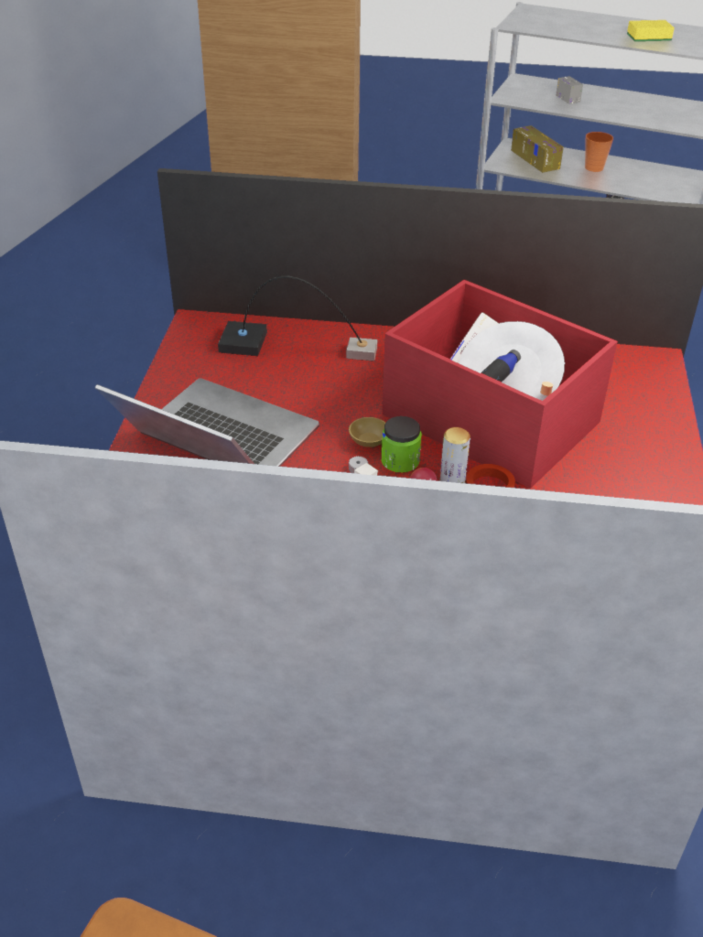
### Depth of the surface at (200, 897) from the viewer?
7.0 feet

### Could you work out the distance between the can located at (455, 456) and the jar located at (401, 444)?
0.4 feet

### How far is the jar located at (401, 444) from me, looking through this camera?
7.0 feet

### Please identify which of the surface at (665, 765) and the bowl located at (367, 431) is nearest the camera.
the surface at (665, 765)

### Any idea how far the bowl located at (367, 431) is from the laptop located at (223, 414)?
1.1 feet

